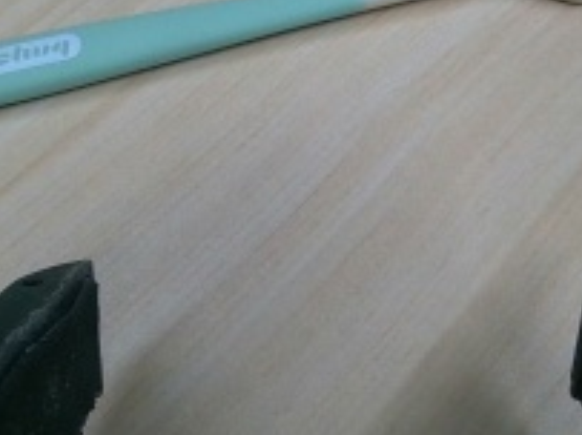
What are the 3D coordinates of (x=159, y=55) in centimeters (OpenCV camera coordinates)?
(-2.9, -3.5, 13.7)

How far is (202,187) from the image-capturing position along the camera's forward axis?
127 millimetres

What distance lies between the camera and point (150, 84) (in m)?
0.138

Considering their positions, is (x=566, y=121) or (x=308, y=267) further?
(x=566, y=121)

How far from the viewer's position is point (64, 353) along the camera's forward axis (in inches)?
3.08

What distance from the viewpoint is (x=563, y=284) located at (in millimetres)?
122

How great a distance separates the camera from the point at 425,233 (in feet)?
0.412

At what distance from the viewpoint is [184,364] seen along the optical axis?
11.0 cm

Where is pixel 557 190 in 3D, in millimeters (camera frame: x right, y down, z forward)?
(56, -6, 132)

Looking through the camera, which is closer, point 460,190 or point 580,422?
point 580,422

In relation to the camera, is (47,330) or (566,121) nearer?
(47,330)

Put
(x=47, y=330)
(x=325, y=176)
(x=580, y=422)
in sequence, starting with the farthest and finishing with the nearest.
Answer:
(x=325, y=176) > (x=580, y=422) > (x=47, y=330)

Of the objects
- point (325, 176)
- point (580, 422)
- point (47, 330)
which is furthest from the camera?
point (325, 176)

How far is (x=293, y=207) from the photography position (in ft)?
0.415

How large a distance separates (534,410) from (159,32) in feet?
0.354

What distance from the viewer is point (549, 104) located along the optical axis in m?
0.143

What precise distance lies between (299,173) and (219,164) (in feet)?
0.055

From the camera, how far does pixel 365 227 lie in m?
0.125

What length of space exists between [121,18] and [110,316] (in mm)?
67

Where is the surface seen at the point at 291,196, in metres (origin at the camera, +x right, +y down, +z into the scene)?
(0.000, -0.004, 0.128)

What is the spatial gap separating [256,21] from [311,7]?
1.3 centimetres

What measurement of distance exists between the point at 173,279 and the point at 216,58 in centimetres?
5.4
